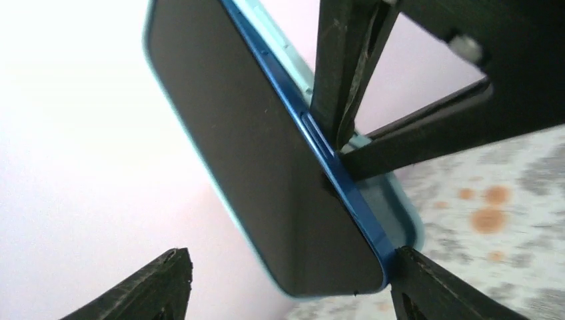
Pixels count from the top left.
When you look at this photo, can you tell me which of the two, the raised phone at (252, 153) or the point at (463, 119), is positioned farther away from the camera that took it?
the raised phone at (252, 153)
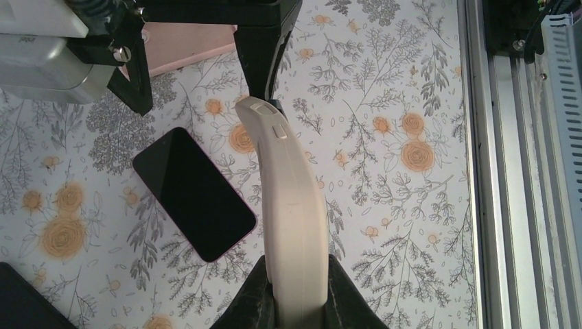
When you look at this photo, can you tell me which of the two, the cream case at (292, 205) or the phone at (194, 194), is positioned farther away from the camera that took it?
the phone
